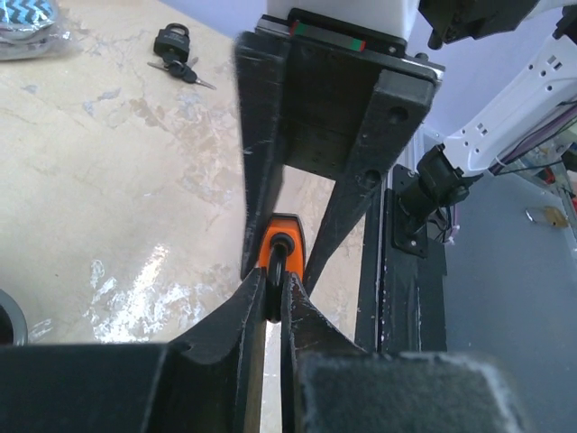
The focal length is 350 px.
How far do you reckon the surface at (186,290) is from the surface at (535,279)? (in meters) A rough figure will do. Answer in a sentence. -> The segment joining the surface at (186,290) and the surface at (535,279) has a length of 0.68 m.
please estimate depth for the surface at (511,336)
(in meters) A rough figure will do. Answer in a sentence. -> The surface at (511,336) lies at roughly 0.59 m from the camera.
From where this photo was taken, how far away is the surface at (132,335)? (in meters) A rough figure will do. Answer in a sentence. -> Along the camera's viewing axis, the surface at (132,335) is 0.37 m out.
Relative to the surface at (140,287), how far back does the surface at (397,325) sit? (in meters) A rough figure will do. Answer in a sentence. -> Subtracting the depth of the surface at (140,287) from that of the surface at (397,325) gives 0.12 m.
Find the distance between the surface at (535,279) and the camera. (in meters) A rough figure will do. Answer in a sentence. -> From the viewpoint of this photo, the surface at (535,279) is 0.70 m away.
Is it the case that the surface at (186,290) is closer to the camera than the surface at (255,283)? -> No
